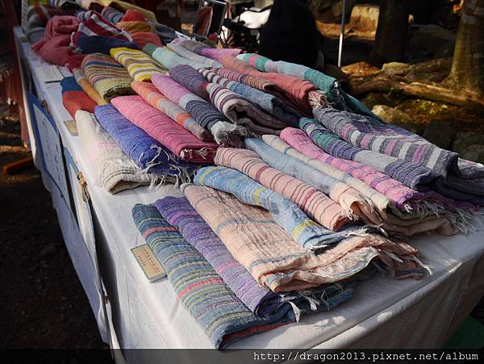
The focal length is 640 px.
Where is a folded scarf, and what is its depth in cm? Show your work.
Pixel: (285, 252)
Edge pixels: (185, 195), (420, 274)
Size in pixels = √((420 − 185)² + (274 − 195)²) = 248 px
Actual size ≈ 40.8 cm
Distance from the camera = focal length × actual size ÷ size in pixels = 640 × 40.8 ÷ 248 = 105.3 cm
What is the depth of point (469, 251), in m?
1.180
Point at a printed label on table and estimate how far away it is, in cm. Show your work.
Pixel: (148, 262)
Edge pixels: (137, 246), (159, 278)
Size in pixels = √((159 − 137)² + (278 − 246)²) = 39 px
Actual size ≈ 6.9 cm
Distance from the camera = focal length × actual size ÷ size in pixels = 640 × 6.9 ÷ 39 = 113.2 cm
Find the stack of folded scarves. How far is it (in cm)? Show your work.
Pixel: (221, 277)
Edge pixels: (132, 214), (294, 320)
Size in pixels = √((294 − 132)² + (320 − 214)²) = 194 px
Actual size ≈ 31.3 cm
Distance from the camera = focal length × actual size ÷ size in pixels = 640 × 31.3 ÷ 194 = 103.3 cm
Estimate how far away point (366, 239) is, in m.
1.052
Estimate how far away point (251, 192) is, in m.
1.167
